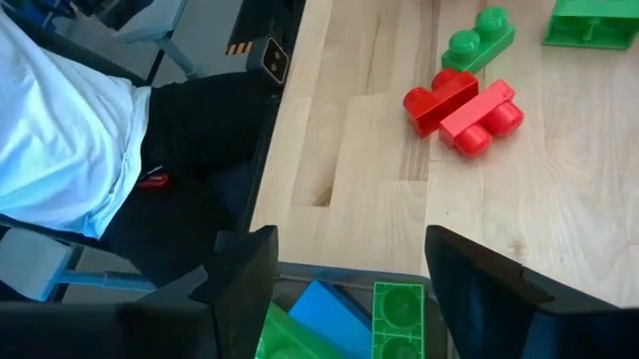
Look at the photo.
Question: If the arm slides the green brick located at (x=475, y=45) to the left in the image, does that move it away from or toward the long green block located at (x=591, y=23)?
Options: toward | away from
Answer: away from

Question: To drag a cursor across this photo from the red block located at (x=429, y=106) to the long green block located at (x=591, y=23), which way would you move the mouse, left or right?
Options: right | left
Answer: right

Question: If I'm looking into the lens and want the blue block located at (x=324, y=310) moved next to the green brick located at (x=475, y=45), do I move it to my left or right?
Options: left | right
Answer: left

Question: If the arm swaps the places of the blue block located at (x=324, y=310) and the red block located at (x=429, y=106), which way does the blue block located at (x=324, y=310) travel in the image, right or left?
Options: left | right
Answer: right

